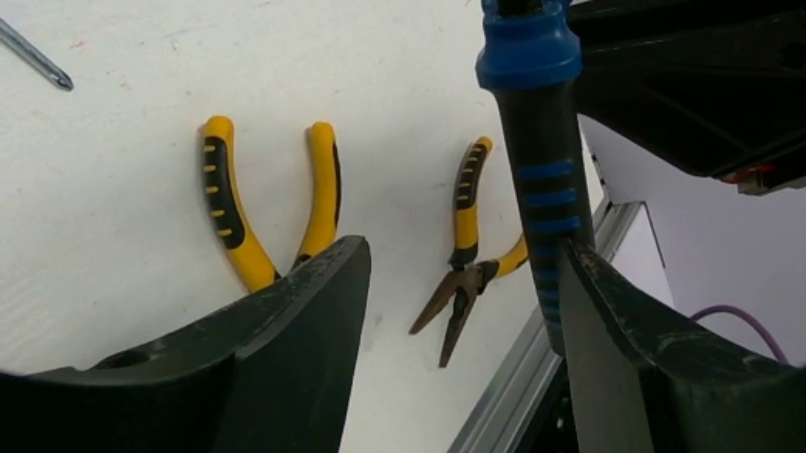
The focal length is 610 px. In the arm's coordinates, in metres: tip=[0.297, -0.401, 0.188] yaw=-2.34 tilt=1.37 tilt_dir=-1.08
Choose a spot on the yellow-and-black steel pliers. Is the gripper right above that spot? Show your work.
Yellow-and-black steel pliers: pixel (252, 263)
Going straight down, the gripper lands at: (120, 297)
Error right in the image ≈ 0.049 m
Error up in the image ≈ 0.020 m
Image right, in the arm's axes = (cos(yaw), sin(yaw)) = (cos(-2.34), sin(-2.34)) = (-0.696, -0.718)
Image up, in the arm's axes = (-sin(yaw), cos(yaw)) = (0.718, -0.696)
Move = error right × image right + error up × image up = 0.049 × (-0.696, -0.718) + 0.020 × (0.718, -0.696) = (-0.020, -0.049) m
New position = tip + move = (0.297, -0.401) + (-0.020, -0.049) = (0.277, -0.450) m
Length of the move = √((-0.020)² + (-0.049)²) = 0.053 m
Lined up (within 0.02 m)? 0.053 ≥ 0.02, so no
